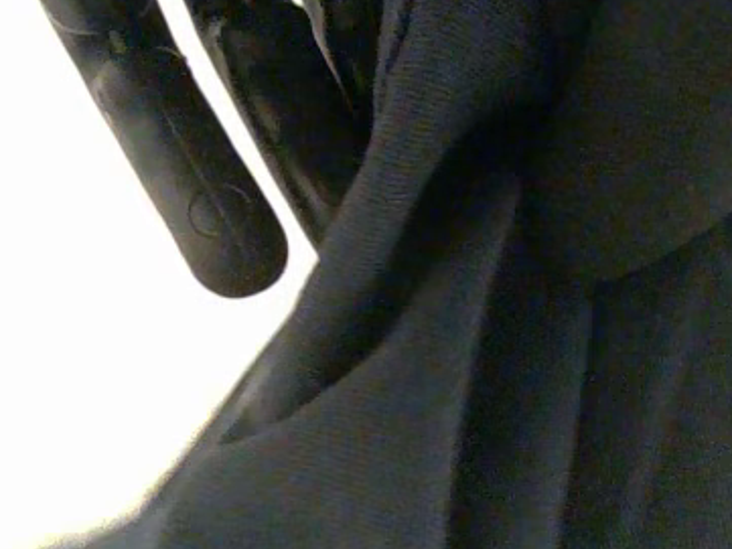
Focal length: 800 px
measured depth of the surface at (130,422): 54.0 cm
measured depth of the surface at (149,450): 54.3 cm
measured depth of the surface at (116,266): 54.0 cm
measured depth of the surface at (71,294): 53.5 cm
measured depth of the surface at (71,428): 53.3 cm
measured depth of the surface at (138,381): 54.1 cm
